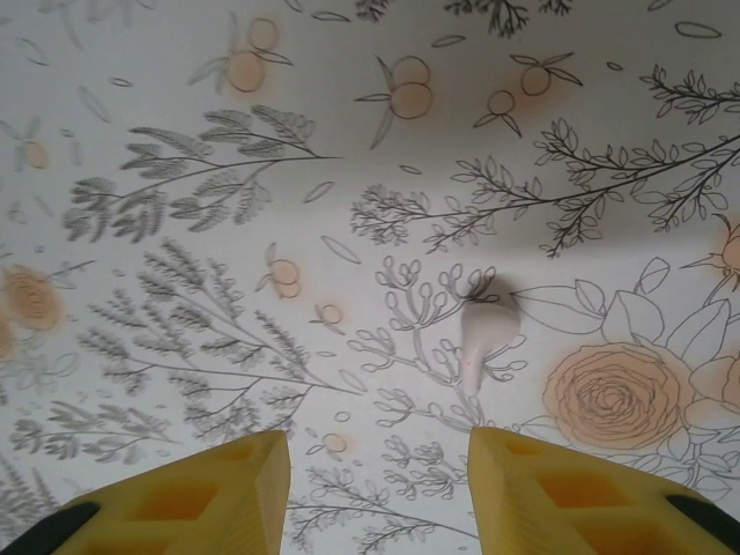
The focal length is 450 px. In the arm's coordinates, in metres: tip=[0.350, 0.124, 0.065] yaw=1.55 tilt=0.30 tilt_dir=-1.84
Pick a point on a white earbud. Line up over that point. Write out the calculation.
White earbud: pixel (491, 326)
Spot straight below the gripper: (425, 331)
Offset right in the image ≈ 0.020 m
Offset up in the image ≈ 0.004 m
Image right, in the arm's axes = (cos(yaw), sin(yaw)) = (cos(1.55), sin(1.55)) = (0.021, 1.000)
Image up, in the arm's axes = (-sin(yaw), cos(yaw)) = (-1.000, 0.021)
Move = offset right * image right + offset up * image up = 0.020 * (0.021, 1.000) + 0.004 * (-1.000, 0.021) = (-0.004, 0.020) m
Target = tip + move = (0.350, 0.124) + (-0.004, 0.020) = (0.346, 0.144) m
Distance to move = sqrt((-0.004)^2 + 0.020^2) = 0.02040 m
Lined up before the move (within 0.02 m)? 0.02040 >= 0.02, so no
